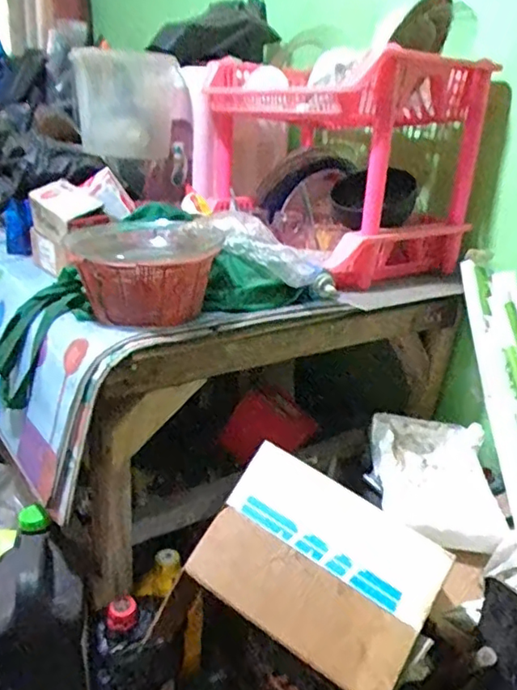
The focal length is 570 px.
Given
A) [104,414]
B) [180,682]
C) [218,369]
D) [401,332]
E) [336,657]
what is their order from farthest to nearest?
[401,332]
[180,682]
[218,369]
[104,414]
[336,657]

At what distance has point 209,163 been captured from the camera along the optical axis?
117.5 cm

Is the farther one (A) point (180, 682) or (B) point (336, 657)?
(A) point (180, 682)

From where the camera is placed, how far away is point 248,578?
67.9cm

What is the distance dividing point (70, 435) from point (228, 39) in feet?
2.831

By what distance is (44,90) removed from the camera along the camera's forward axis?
1.710 m

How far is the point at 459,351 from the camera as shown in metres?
1.137

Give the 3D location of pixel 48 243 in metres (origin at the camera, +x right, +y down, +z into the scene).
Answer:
(-0.360, -0.174, 0.972)

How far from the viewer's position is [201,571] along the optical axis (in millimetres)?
693

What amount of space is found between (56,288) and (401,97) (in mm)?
590

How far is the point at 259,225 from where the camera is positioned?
85.1 centimetres

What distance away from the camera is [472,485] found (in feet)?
3.149

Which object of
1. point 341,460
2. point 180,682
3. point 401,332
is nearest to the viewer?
point 180,682

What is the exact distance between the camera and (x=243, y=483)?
735 millimetres

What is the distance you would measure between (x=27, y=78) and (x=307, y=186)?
1.256m

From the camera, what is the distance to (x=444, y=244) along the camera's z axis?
1003 mm

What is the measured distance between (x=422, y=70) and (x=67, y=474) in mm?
757

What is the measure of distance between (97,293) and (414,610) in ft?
1.757

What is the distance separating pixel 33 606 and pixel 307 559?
36.6 cm

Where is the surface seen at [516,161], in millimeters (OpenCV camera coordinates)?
(429, -305, 957)

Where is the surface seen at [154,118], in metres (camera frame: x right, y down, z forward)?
(-0.203, -0.440, 1.109)

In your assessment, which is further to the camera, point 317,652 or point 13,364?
point 13,364
